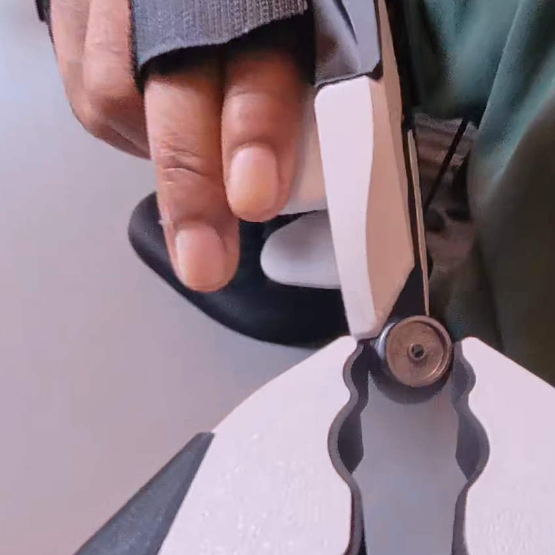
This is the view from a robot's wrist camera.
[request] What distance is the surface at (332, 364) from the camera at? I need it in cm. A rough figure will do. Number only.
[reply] 11
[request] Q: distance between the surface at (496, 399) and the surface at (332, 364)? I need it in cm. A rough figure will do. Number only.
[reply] 4
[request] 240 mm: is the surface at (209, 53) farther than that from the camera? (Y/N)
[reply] N
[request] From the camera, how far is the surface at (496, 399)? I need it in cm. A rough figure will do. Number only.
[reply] 9
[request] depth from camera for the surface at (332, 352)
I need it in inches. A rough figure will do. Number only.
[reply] 5
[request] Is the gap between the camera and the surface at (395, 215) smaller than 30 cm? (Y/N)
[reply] Y
